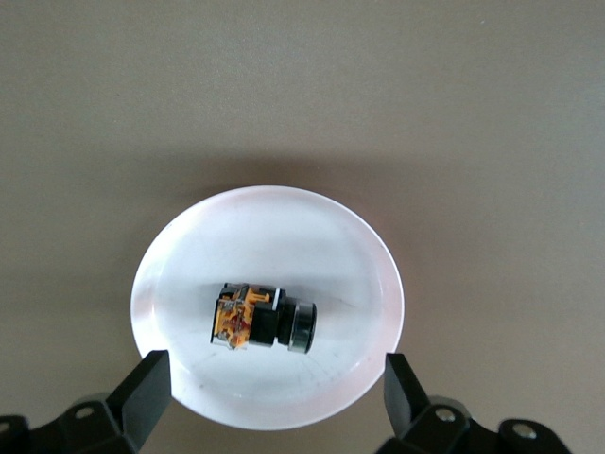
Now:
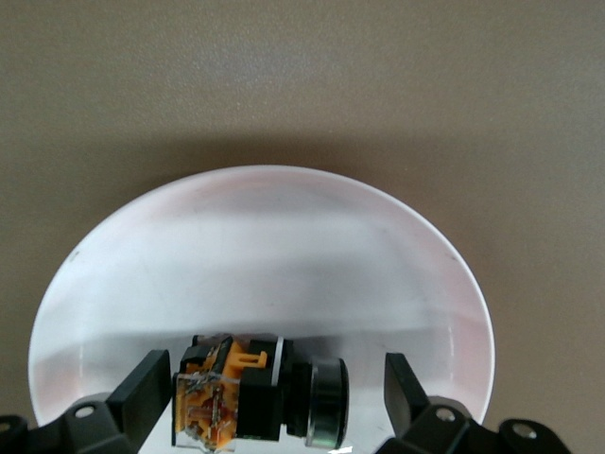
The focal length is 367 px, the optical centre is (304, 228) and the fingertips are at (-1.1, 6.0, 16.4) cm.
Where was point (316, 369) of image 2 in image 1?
[298, 308]
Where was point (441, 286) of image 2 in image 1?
[376, 264]
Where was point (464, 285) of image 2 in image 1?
[389, 265]
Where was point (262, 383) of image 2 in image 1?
[267, 308]
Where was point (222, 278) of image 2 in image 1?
[246, 248]
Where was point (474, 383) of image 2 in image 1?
[393, 323]
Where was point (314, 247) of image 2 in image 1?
[303, 234]
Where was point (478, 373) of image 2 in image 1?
[395, 317]
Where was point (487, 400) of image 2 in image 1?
[399, 333]
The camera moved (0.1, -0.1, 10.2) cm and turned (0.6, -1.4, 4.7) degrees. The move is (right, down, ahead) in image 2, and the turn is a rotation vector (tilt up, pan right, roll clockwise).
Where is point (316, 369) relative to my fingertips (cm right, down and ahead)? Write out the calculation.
Same point in image 1: (298, 308)
Lens distortion: small
With the camera's turn undone = (298, 308) rotated by (-0.6, 1.4, -4.7) degrees = (314, 312)
Parallax in y = 312 - 369 = -57 px
Pixels from centre = 312 - 228 = 84 px
Depth = (focal length * move down - pixels from centre * move ahead) / parallax = (367 * (-0.1) - 84 * 10.2) / (-57) = (-36.7 - 856.8) / (-57) = -893.5 / (-57) = 15.7 cm
Right of the camera = (x - centre x) * depth / focal length = (316 - 304) * 15.7 / 367 = 0.5 cm
Down from the camera = (y - centre y) * depth / focal length = (369 - 228) * 15.7 / 367 = 6.0 cm
Offset = (right, down, depth) - fingertips = (0.5, 6.0, 15.7) - (-1.1, 6.0, 16.4) = (1.6, 0.0, -0.7) cm
Between the fingers? yes
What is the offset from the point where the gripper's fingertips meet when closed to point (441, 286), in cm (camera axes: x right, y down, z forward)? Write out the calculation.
Same point in image 1: (376, 264)
Lens distortion: small
With the camera's turn undone = (376, 264) rotated by (-0.6, 1.4, -4.7) degrees = (388, 262)
Parallax in x = 388 - 441 = -53 px
Pixels from centre = 388 - 304 = 84 px
Depth = (focal length * move right - pixels from centre * move ahead) / parallax = (367 * 0.1 - 84 * 10.2) / (-53) = (36.7 - 856.8) / (-53) = -820.1 / (-53) = 15.5 cm
Right of the camera = (x - centre x) * depth / focal length = (441 - 304) * 15.5 / 367 = 5.8 cm
Down from the camera = (y - centre y) * depth / focal length = (286 - 228) * 15.5 / 367 = 2.4 cm
Offset = (right, down, depth) - fingertips = (5.8, 2.4, 15.5) - (-1.1, 6.0, 16.4) = (6.9, -3.6, -0.9) cm
Between the fingers? no
